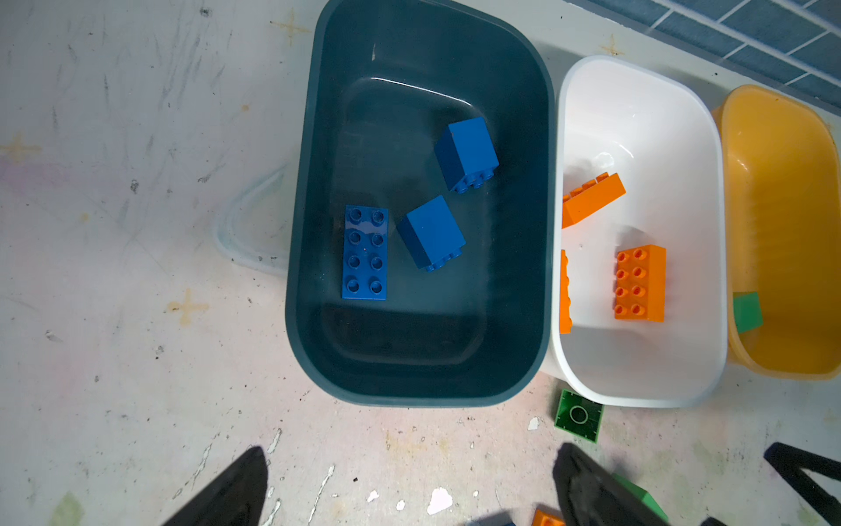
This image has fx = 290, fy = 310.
Is it true that the small blue lego at (427, 229) is within 2 centimeters of the gripper's pointing axis? No
Which direction in the image should the white tub at (635, 125) move to be in line with the gripper? Say right or left. left
which way from the small blue block at (366, 222) is the gripper in the image, left or right? right
On screen, must the small blue block at (366, 222) move down or up to reach the white tub at (635, 125)? up
Determine whether the small blue lego at (427, 229) is down or up from the dark teal tub at (416, 66) in the image. down
The white tub at (635, 125) stays put; if you carried the dark teal tub at (416, 66) there, would you move it right or left across the image? right
